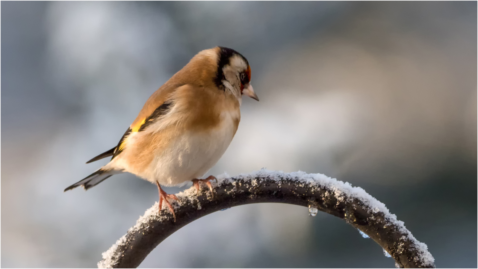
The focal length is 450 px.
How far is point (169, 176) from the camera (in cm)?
22.9
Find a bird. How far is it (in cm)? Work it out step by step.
Location: (183, 125)
Edges: (65, 191), (246, 59)
Size in pixels = sqrt((246 - 65)^2 + (191 - 59)^2) = 224 px
Physical size ≈ 11.4 cm
Depth = focal length * physical size / size in pixels = 450 * 11.4 / 224 = 22.9 cm
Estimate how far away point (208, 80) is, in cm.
23.9
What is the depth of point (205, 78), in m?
0.241
